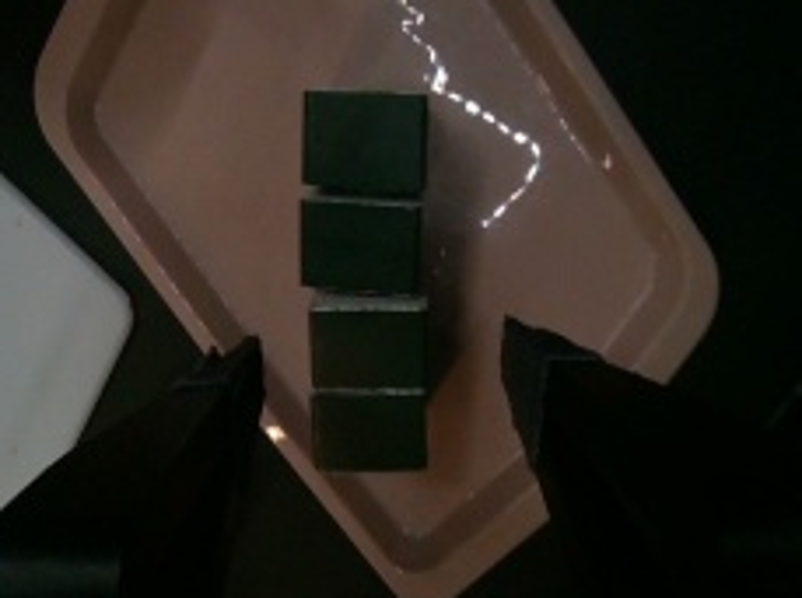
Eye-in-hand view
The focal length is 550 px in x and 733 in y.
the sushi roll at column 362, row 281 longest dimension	34 mm
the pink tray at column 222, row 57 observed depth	193 mm
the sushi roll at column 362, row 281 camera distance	163 mm
